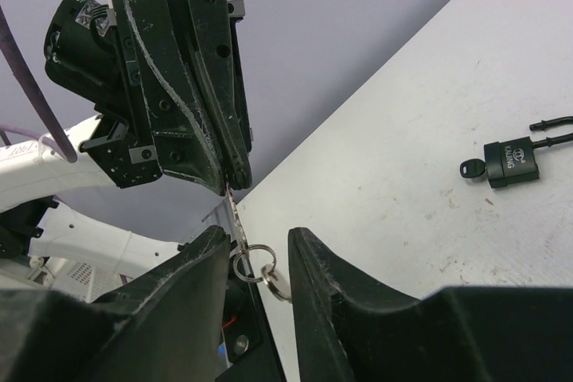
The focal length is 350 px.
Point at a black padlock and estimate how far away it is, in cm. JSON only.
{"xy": [508, 165], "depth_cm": 39.5}
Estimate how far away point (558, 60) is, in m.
0.451
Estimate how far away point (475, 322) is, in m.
0.032
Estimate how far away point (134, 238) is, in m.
0.505
